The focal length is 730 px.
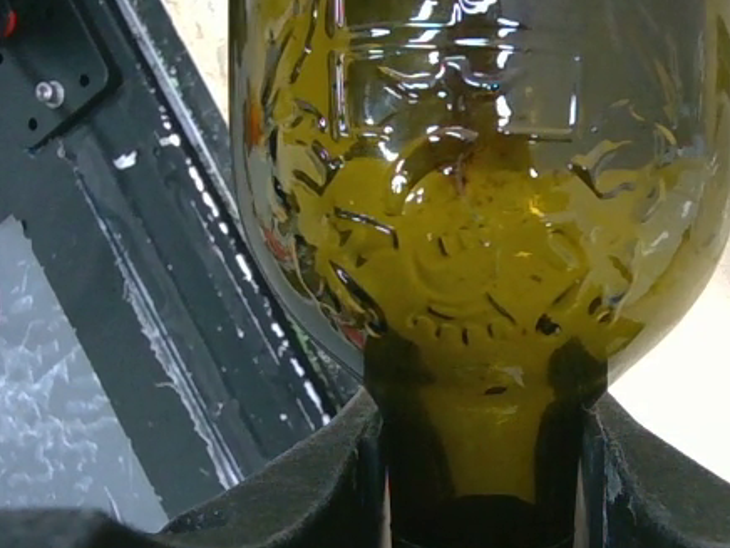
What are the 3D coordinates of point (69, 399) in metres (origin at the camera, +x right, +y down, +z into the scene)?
(-0.157, 0.069, 0.424)

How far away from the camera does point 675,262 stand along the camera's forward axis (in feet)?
0.336

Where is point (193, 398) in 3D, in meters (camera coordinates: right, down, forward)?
(-0.085, 0.064, 0.388)

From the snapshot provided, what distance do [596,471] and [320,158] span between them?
0.057 m

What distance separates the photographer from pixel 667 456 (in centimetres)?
8.9

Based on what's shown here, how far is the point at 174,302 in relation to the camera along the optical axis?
1.285ft

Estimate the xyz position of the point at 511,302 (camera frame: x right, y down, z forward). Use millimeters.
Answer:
(20, 4, 97)

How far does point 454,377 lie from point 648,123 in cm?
4.5

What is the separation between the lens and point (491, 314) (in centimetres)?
9.8

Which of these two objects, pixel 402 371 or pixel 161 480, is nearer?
pixel 402 371

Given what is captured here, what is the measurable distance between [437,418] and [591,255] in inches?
1.33

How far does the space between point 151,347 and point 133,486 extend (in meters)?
0.078

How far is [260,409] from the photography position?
37.3cm

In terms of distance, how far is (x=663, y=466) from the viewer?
8.6 centimetres

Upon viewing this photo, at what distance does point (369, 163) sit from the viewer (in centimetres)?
9.8

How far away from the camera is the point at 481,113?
0.302 feet

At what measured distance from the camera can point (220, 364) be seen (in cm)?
38.2

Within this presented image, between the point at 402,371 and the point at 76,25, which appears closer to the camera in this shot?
the point at 402,371

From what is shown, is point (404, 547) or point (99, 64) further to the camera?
point (99, 64)
